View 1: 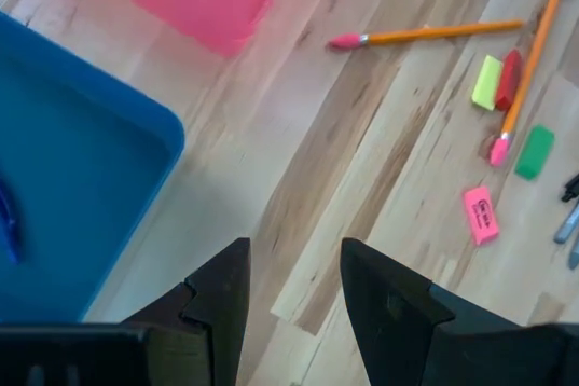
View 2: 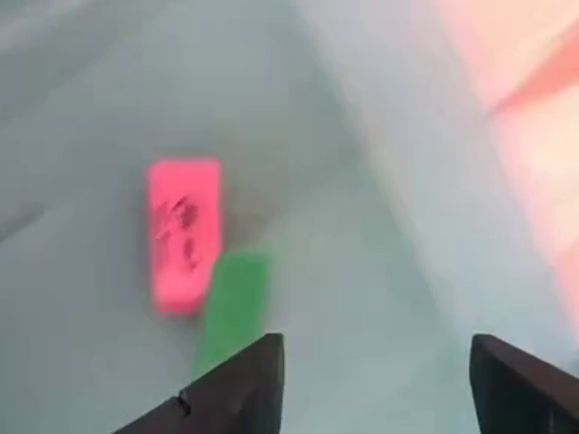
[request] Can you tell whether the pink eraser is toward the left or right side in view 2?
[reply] left
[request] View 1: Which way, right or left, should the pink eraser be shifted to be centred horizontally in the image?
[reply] left
